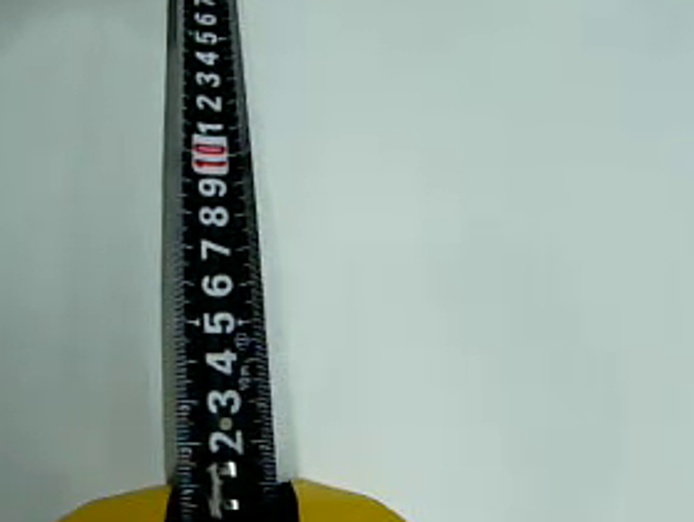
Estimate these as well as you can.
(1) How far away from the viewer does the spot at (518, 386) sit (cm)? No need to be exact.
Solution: It's 15 cm away.
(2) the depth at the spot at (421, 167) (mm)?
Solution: Depth: 173 mm.
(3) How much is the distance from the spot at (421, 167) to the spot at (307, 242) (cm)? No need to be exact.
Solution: Approximately 5 cm.
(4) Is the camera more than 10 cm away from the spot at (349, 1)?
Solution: Yes.
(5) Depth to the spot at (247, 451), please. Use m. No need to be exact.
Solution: Approximately 0.11 m.
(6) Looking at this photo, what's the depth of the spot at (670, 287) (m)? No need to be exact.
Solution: It's 0.18 m away.
